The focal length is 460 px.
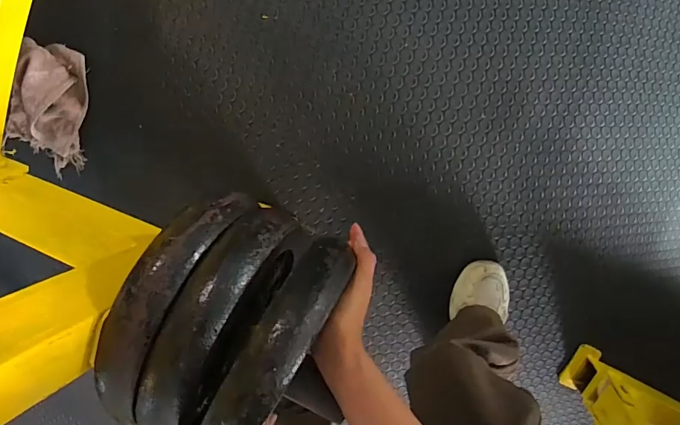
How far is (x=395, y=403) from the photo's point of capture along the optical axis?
0.336 m

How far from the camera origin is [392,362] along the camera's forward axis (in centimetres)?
81.0

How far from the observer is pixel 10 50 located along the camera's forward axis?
16.53 inches

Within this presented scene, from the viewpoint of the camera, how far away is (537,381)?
829 millimetres

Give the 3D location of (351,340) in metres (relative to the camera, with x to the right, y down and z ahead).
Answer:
(0.011, 0.102, 0.361)

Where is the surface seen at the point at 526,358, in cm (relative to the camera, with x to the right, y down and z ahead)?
(37.7, 26.5, 81.6)

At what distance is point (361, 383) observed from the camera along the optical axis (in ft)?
1.131

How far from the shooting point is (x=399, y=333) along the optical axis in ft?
2.602

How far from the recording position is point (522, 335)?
0.804 meters

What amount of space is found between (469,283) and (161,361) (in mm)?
549

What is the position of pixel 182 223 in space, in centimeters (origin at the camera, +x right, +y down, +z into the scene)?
(-12.0, 0.7, 33.7)

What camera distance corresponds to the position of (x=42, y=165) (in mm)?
714

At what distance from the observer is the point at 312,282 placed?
1.080 feet

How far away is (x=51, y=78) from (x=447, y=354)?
30.04 inches

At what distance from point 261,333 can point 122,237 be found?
228 millimetres
